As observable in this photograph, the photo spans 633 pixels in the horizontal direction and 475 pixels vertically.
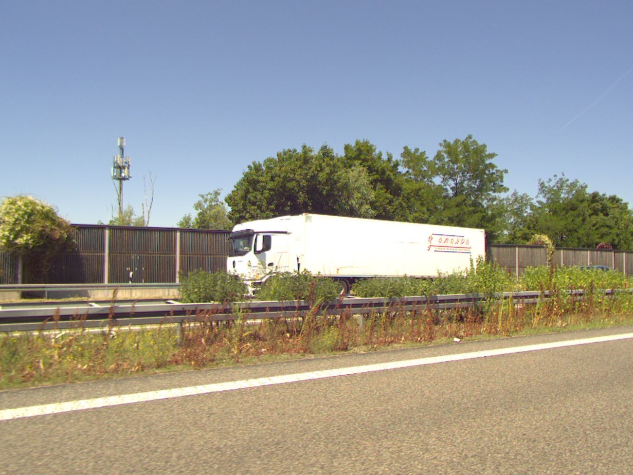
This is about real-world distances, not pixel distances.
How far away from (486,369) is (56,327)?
6601 millimetres

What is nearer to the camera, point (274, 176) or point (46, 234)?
point (46, 234)

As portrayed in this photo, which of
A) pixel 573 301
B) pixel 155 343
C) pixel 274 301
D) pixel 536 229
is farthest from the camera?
pixel 536 229

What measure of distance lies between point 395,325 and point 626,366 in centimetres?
391

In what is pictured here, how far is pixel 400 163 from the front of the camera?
49500 millimetres

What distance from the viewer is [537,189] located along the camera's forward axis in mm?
61372

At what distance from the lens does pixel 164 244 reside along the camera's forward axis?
2779cm

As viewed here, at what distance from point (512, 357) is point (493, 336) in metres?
1.97

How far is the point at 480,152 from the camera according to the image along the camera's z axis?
4307 cm

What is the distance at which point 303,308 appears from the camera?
885cm

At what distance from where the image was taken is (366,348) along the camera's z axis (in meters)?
7.75

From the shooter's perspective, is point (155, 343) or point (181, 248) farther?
point (181, 248)

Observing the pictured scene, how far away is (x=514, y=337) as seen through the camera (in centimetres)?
915

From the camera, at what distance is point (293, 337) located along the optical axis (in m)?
8.62

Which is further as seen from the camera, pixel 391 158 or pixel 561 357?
pixel 391 158

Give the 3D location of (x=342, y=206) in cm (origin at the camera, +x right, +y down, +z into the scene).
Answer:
(202, -244, 3915)

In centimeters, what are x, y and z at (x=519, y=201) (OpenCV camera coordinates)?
(2490, -418, 6121)

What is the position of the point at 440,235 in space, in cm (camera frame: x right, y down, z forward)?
(722, -9, 2872)

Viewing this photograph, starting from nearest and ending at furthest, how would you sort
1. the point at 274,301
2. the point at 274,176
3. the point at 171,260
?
the point at 274,301, the point at 171,260, the point at 274,176

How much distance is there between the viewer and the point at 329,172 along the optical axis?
36954mm

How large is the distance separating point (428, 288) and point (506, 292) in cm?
189

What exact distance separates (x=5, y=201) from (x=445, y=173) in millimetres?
35551

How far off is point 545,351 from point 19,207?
23226 millimetres
